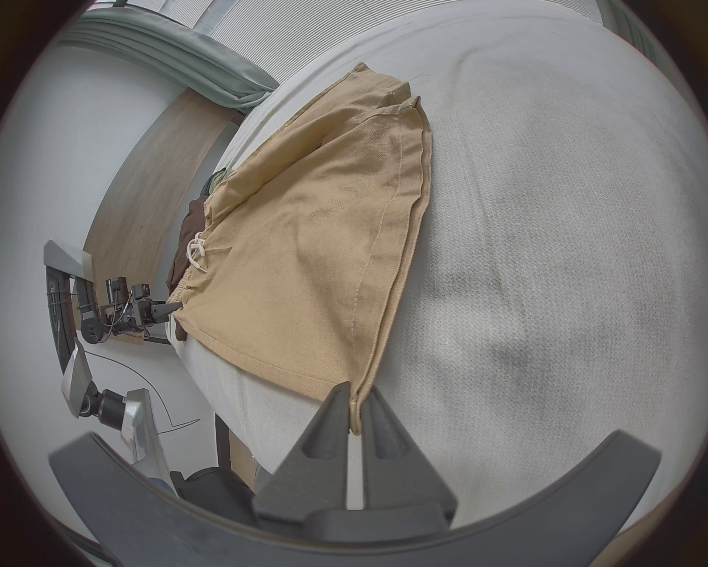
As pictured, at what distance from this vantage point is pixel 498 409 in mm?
68

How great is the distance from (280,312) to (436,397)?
13.6cm

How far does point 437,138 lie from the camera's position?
0.118 meters

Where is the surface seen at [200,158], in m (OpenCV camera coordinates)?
(-0.852, -0.701, 0.765)

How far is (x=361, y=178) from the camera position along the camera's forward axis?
5.83 inches

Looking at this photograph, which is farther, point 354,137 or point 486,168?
point 354,137

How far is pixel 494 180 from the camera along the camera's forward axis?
0.091m

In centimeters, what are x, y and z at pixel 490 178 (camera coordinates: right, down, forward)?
(8.5, -6.6, 9.3)

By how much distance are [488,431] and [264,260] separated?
231 millimetres

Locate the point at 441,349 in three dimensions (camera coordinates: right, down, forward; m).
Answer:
(0.046, 0.034, 0.092)

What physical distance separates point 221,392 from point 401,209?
31.2 cm

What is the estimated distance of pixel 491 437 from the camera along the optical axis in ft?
0.213

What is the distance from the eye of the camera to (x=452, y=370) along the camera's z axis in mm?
86

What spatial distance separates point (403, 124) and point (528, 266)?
14.3cm

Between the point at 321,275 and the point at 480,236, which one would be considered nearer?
the point at 480,236

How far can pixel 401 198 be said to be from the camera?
4.61 inches

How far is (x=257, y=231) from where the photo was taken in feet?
0.724

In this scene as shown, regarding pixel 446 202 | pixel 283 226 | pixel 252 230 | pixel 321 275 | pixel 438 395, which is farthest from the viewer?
pixel 252 230

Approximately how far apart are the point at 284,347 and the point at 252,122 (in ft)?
3.462

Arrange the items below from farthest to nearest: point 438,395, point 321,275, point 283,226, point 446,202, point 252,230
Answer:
point 252,230 > point 283,226 > point 321,275 > point 446,202 > point 438,395

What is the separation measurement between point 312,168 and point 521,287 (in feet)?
0.688

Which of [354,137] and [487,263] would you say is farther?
[354,137]

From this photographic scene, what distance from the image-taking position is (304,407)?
132 mm
